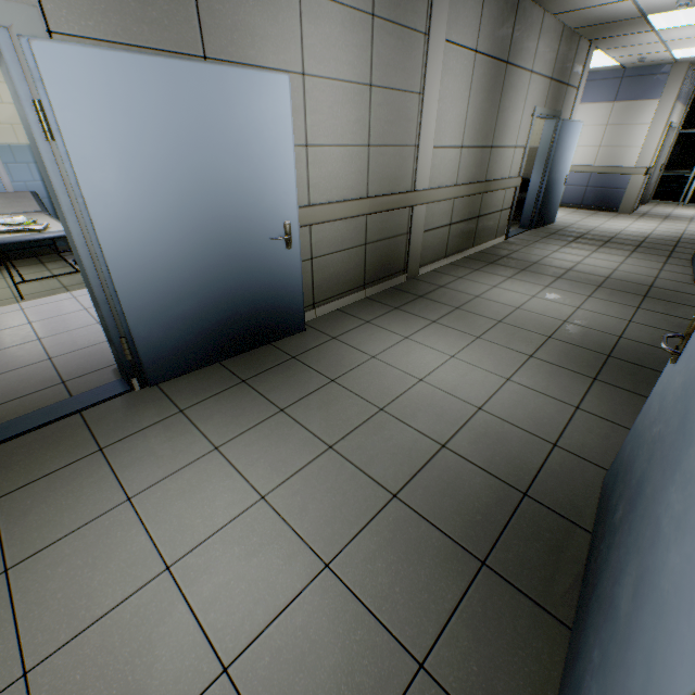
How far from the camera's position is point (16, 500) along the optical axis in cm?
184

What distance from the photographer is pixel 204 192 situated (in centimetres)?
237

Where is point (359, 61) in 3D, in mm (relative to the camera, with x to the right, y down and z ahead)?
(110, -2527, 3068)

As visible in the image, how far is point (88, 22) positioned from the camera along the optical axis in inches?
71.2

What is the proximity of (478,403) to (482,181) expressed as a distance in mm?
4230

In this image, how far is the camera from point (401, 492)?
1.89m

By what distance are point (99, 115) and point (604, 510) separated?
3.23 m

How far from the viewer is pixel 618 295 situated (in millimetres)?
4383

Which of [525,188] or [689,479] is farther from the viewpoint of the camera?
[525,188]

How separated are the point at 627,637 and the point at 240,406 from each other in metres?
2.22

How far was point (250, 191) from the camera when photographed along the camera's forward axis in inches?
101

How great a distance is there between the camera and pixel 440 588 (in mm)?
1486

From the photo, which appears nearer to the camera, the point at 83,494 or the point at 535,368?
the point at 83,494

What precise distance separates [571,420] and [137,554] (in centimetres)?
267

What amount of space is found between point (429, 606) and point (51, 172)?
9.38 feet

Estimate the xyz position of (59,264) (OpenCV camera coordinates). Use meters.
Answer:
(-4.47, -1.29, 5.39)

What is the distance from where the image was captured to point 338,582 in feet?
4.93

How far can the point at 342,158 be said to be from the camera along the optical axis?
331 centimetres

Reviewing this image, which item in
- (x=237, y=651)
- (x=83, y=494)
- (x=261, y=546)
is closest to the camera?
(x=237, y=651)

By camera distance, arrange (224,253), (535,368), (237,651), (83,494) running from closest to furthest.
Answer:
(237,651)
(83,494)
(224,253)
(535,368)

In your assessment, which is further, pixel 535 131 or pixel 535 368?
pixel 535 131

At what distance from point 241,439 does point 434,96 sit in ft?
13.6

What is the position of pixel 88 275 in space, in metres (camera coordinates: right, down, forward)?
(-1.63, -0.46, 2.19)
